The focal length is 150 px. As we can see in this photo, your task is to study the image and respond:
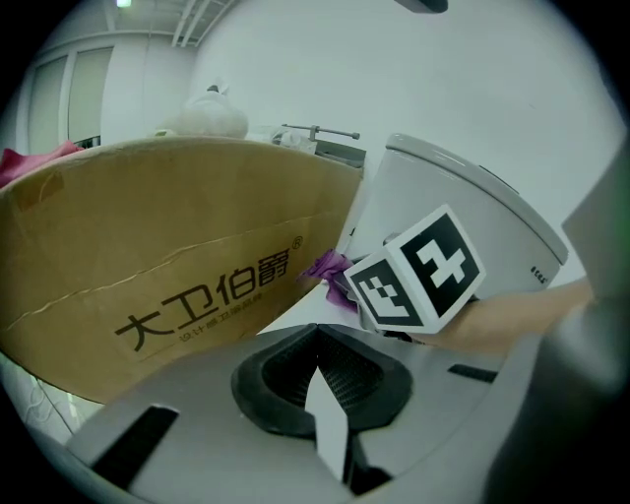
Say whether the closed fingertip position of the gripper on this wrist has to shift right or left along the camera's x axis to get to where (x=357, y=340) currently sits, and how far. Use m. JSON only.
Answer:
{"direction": "right", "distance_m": 0.019}

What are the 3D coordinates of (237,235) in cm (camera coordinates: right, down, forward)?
(-11.2, -2.2, 20.2)

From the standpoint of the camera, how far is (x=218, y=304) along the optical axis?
229mm

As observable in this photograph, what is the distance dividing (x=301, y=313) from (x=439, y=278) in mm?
205

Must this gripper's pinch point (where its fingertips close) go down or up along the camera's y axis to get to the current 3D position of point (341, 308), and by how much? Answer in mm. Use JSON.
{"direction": "down", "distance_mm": 49}

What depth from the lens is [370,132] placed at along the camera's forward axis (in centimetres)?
35.5

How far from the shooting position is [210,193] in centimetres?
13.6

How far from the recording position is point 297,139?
290mm

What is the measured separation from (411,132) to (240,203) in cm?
45.1

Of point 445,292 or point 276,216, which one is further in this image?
point 276,216

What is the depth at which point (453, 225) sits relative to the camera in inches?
3.36

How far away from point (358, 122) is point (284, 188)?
374 mm

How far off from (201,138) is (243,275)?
0.214 metres

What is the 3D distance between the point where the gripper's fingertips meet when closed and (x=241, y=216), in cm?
16.8

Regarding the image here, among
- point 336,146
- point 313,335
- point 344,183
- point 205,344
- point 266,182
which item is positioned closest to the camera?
point 313,335

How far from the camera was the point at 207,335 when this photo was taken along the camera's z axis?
0.760 ft

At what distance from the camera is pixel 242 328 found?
31.9 cm

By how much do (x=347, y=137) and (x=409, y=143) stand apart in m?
0.318

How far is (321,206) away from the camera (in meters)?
0.330

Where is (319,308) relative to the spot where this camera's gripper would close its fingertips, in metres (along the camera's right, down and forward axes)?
(0.000, 0.046, 0.137)

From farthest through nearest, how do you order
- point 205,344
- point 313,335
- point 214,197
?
point 205,344
point 214,197
point 313,335

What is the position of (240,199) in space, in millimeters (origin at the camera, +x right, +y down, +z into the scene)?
(-94, -66, 172)

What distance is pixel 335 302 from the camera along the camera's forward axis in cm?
25.3

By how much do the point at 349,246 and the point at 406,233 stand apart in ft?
0.650

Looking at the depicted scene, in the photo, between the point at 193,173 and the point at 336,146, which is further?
the point at 336,146

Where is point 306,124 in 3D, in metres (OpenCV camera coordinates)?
(-0.030, -0.478, 0.462)

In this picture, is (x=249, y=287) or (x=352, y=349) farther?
(x=249, y=287)
